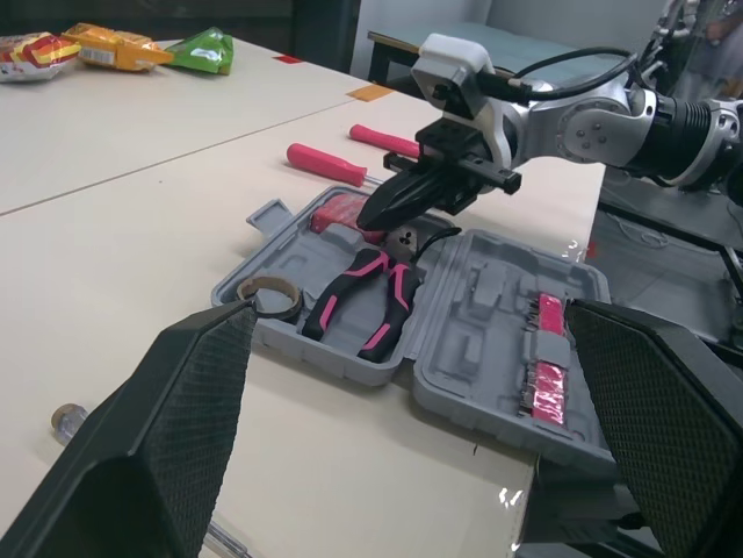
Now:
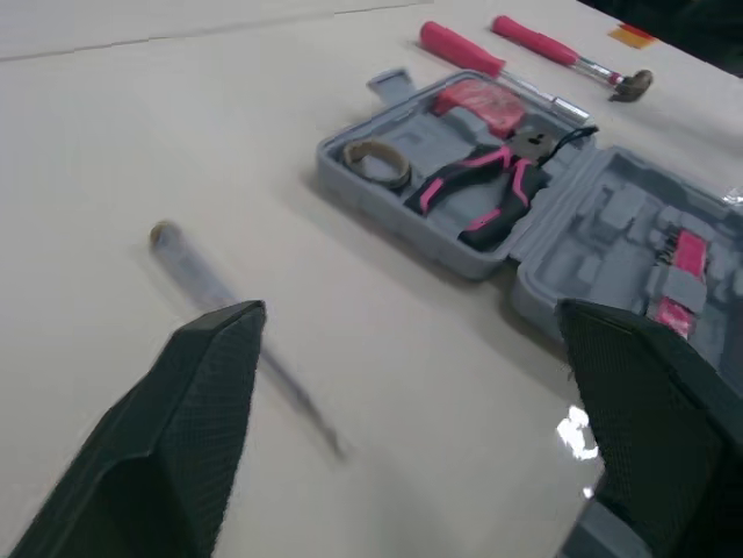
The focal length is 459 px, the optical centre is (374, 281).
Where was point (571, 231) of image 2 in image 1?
[453, 316]
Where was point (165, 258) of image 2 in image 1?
hidden
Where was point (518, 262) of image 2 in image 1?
[413, 360]
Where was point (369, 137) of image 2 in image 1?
[258, 272]
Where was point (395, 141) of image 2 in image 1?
[283, 268]
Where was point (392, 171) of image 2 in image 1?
[286, 300]
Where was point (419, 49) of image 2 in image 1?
[288, 168]
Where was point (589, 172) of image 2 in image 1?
[456, 259]
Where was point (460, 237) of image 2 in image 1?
[359, 355]
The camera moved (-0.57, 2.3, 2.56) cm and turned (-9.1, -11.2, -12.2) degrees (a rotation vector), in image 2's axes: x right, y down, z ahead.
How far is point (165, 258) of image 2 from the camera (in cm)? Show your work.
Same point in image 1: hidden, so can't triangulate
Depth ≈ 19.3 cm
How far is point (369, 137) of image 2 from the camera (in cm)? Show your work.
Same point in image 1: (258, 272)
Lens distortion: small
With the camera's turn undone = (258, 272) rotated by (9.1, 11.2, 12.2) degrees = (360, 185)
Parallax in y = 185 − 137 = 48 px
Pixels from centre = 185 − 281 = -96 px
Depth = (focal length × move down − pixels from centre × move ahead) / parallax = (459 × 2.3 − (-96) × 2.56) / 48 = (1055.7 − (-245.76)) / 48 = 1301.46 / 48 = 27.1 cm
